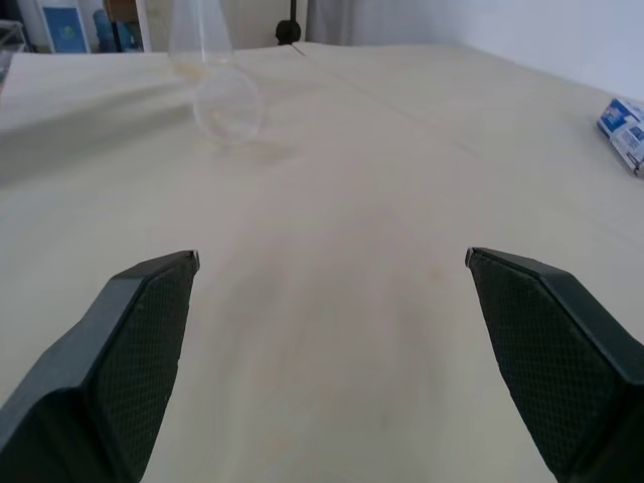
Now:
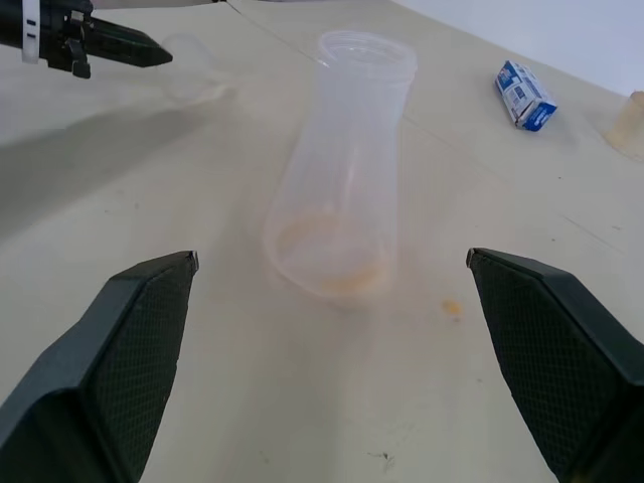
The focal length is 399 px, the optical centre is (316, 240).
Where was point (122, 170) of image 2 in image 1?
[139, 211]
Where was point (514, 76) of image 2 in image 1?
[627, 116]
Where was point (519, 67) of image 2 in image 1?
[632, 106]
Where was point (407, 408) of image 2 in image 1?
out of view
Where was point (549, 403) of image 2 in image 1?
on the gripper
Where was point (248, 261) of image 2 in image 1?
[268, 341]
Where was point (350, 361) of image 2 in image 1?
out of view
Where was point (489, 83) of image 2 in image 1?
[589, 125]
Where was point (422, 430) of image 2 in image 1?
out of view
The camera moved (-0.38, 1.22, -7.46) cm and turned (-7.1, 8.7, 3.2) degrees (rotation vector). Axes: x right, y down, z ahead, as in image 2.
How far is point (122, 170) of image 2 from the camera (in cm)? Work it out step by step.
Same point in image 1: (139, 211)
Lens distortion: small
With the camera's turn undone = (139, 211) rotated by (7.1, -8.7, -3.2) degrees = (54, 169)
Parallax in x = 54 - 122 = -68 px
Pixels from centre = 54 - 316 = -262 px
Depth = (focal length × move right - pixels from centre × move ahead) / parallax = (399 × (-0.38) - (-262) × (-7.46)) / (-68) = (-151.62 - 1954.52) / (-68) = -2106.14 / (-68) = 31.0 cm
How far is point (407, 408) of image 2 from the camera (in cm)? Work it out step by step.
Same point in image 1: out of view, so can't triangulate
Depth ≈ 19.7 cm
